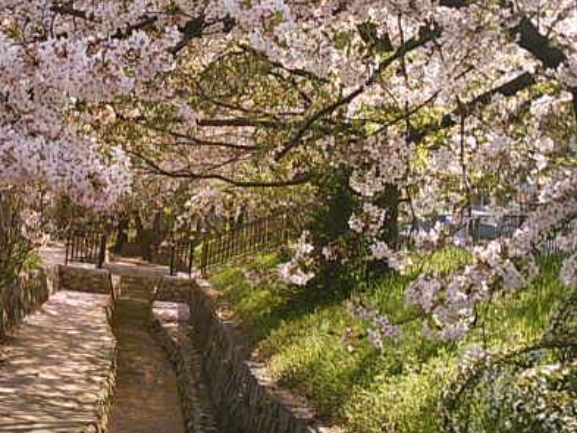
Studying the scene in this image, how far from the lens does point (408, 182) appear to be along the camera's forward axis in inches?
307

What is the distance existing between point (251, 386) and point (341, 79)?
325 cm

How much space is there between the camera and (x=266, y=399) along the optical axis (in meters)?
8.66

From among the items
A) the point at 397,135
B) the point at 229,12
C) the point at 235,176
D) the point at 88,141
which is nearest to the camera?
the point at 88,141

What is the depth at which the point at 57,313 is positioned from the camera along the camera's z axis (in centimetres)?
1852

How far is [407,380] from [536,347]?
2456 mm

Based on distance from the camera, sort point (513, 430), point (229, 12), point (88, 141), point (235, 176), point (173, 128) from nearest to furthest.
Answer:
point (513, 430), point (88, 141), point (229, 12), point (173, 128), point (235, 176)

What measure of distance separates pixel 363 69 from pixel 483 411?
11.0 ft

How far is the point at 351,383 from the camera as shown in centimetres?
779

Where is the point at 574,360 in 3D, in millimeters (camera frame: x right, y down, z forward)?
(1181, 593, 4520)

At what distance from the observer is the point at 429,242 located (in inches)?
279

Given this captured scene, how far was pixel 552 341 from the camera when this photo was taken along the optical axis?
15.8 feet

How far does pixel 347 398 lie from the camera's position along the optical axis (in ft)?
24.5

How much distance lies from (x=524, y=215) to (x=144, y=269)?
20.7 metres

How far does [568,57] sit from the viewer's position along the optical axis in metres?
7.16

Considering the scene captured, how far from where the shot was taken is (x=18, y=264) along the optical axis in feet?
47.5

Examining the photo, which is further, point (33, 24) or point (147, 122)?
point (147, 122)

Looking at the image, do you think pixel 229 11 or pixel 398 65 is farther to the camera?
pixel 398 65

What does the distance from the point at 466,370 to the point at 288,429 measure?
9.56 ft

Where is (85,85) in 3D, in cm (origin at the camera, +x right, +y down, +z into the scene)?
(-95, -61, 494)

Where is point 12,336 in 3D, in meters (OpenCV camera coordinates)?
(-3.84, 1.68, 14.70)

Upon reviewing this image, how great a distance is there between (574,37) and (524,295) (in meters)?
2.04

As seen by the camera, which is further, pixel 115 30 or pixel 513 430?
pixel 115 30
